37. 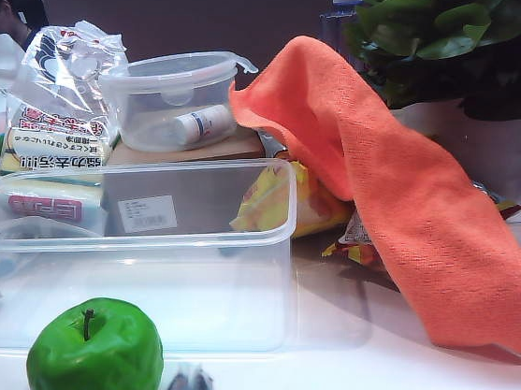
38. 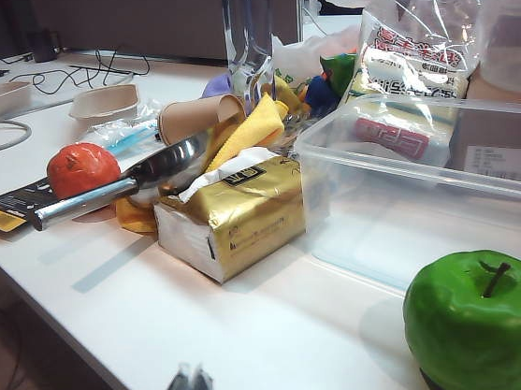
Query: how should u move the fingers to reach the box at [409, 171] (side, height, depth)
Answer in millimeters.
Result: 123 mm to the right, 2 mm up and 169 mm forward
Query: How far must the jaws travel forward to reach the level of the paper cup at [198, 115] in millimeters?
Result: Approximately 449 mm
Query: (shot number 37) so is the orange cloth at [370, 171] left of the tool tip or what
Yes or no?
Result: No
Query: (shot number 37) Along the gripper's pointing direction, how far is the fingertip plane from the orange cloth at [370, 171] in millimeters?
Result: Approximately 212 mm
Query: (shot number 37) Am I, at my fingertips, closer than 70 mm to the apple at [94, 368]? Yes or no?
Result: No
